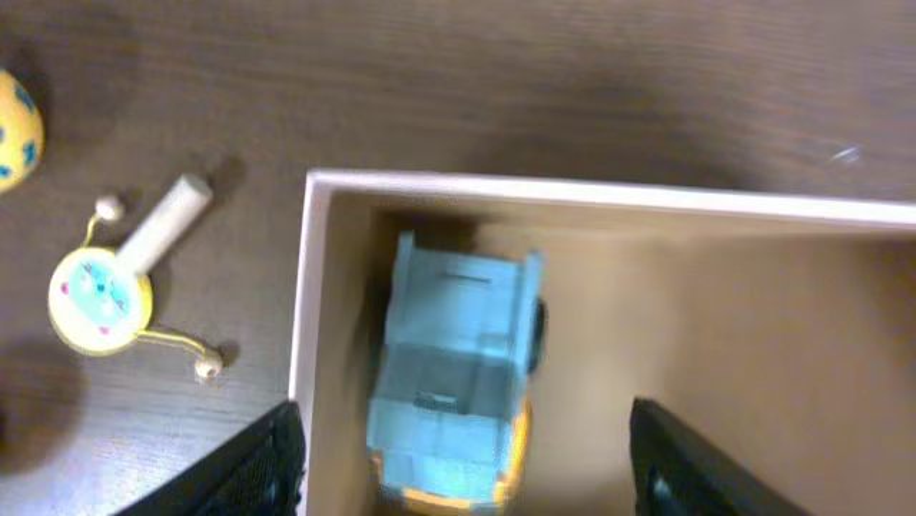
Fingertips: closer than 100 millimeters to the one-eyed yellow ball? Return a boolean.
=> False
